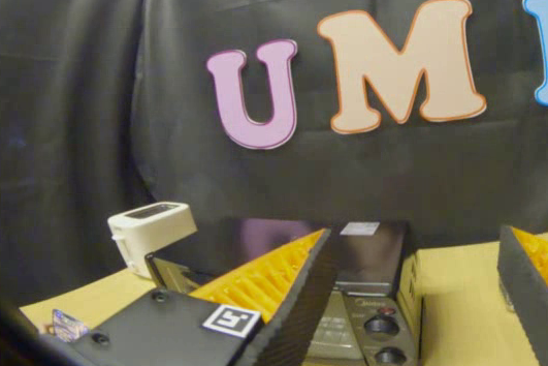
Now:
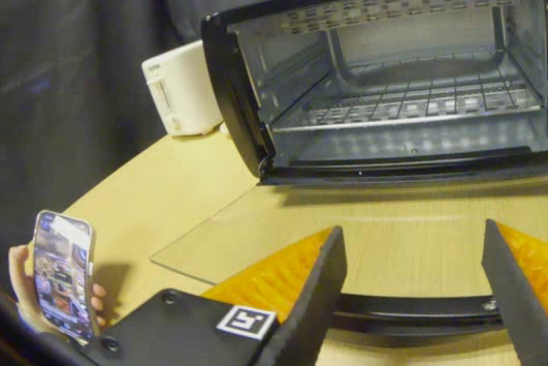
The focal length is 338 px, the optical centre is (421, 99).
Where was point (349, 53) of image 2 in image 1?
hidden
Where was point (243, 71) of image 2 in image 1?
hidden
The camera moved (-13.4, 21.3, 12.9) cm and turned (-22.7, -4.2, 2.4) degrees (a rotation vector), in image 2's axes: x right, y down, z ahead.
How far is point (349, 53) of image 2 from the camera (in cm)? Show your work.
In image 1: hidden, so can't triangulate
Depth ~ 46.6 cm
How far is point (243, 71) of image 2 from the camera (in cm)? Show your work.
In image 1: hidden, so can't triangulate
Depth ~ 26.4 cm
